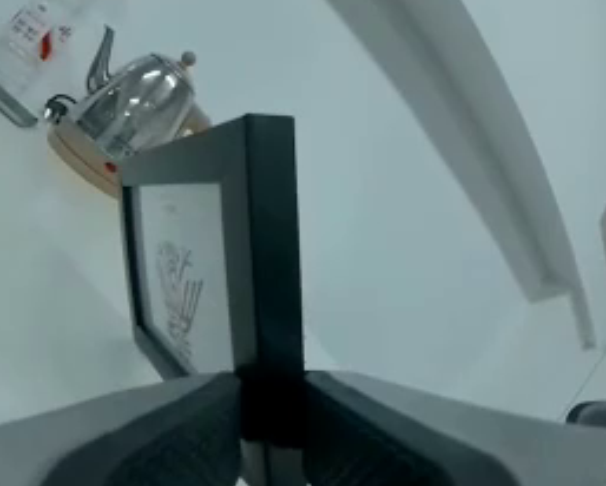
From the camera's viewpoint, is point 350,130 closer in than point 541,385? True or false?
Answer: true
Which would the camera see as farther away: point 130,43 or point 314,185?
Answer: point 314,185
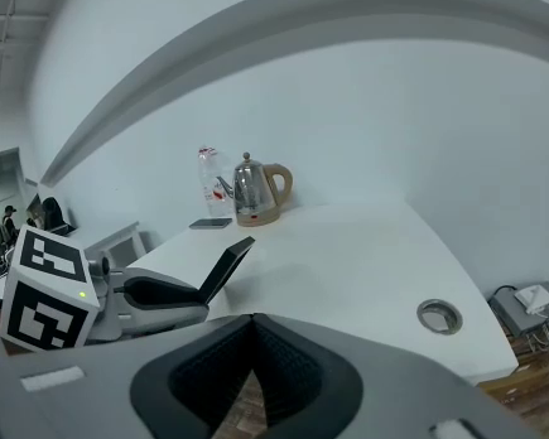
From the camera's viewpoint, is point 328,126 closer in than point 309,194? True or false?
Answer: true
Which would the camera see as farther away: point 352,281 or point 200,111?
Answer: point 200,111
